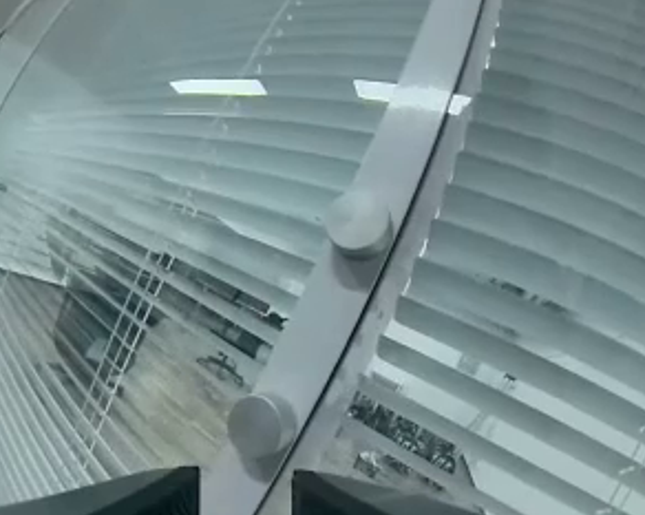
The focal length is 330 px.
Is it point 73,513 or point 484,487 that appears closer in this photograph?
point 73,513

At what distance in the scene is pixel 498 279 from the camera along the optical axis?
168 mm

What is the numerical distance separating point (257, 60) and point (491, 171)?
22.6cm

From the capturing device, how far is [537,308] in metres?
0.158

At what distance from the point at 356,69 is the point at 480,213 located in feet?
0.468

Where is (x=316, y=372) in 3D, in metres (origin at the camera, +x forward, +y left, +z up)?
(0.163, 0.002, -0.058)

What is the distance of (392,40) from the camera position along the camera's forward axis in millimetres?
241

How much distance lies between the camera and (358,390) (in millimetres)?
164

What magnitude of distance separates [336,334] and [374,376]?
0.029 meters

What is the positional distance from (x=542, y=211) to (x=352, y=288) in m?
0.111

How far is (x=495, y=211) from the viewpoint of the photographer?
0.586 feet

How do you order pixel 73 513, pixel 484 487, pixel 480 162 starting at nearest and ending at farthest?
pixel 73 513
pixel 484 487
pixel 480 162

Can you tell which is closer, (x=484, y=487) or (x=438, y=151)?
(x=484, y=487)

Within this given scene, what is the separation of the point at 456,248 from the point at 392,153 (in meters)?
0.062

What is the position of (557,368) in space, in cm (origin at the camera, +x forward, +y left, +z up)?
(14.6, -11.7, -4.8)

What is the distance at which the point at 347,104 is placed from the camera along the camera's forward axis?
23.6 cm

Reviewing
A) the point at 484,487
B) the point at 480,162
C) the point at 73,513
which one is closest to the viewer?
the point at 73,513

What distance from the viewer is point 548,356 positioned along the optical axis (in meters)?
0.149

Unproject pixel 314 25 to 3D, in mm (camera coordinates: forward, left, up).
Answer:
(278, 0, 206)

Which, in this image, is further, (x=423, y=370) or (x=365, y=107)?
(x=365, y=107)

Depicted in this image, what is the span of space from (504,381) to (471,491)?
0.183ft

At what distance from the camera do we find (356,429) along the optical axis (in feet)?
0.521

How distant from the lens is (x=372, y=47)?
0.804 feet
